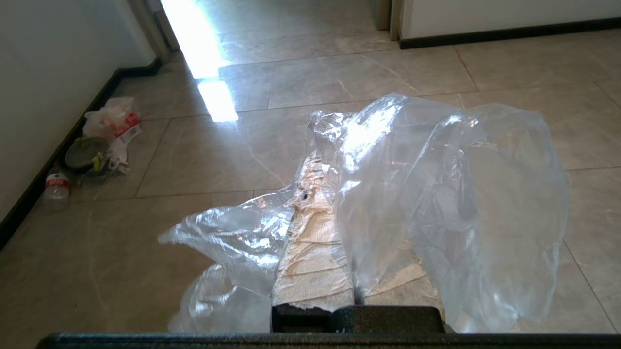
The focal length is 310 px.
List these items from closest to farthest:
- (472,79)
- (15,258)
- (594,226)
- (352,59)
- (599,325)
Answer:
(599,325) → (594,226) → (15,258) → (472,79) → (352,59)

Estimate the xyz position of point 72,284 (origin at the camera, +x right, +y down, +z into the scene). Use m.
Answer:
(-0.652, 0.296, 0.847)

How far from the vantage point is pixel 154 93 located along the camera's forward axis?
1.440 meters

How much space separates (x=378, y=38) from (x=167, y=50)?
108.4cm

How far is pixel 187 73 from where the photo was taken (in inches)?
59.89

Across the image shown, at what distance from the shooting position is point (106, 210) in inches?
39.63

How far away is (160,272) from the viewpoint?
0.838m

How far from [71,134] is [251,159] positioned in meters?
0.770

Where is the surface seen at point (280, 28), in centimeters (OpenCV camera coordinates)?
(-17.1, -82.6, 174.8)

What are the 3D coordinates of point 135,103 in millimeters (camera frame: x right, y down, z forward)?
(-790, -323, 1398)

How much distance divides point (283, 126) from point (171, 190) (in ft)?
1.481

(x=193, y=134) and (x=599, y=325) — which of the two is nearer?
(x=599, y=325)

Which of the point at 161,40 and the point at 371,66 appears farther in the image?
the point at 161,40

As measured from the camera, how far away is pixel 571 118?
104.3 centimetres

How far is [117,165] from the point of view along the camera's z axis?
1.086 meters

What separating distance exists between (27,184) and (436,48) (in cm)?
169.3

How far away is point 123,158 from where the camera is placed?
1119 mm

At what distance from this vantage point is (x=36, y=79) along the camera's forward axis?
110.8 cm

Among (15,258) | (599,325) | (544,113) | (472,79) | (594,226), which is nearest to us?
(599,325)

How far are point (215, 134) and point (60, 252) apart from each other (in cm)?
60.6

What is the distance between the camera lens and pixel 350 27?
65.34 inches

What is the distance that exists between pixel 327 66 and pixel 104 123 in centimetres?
93.5

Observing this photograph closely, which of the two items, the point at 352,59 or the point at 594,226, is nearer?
the point at 594,226
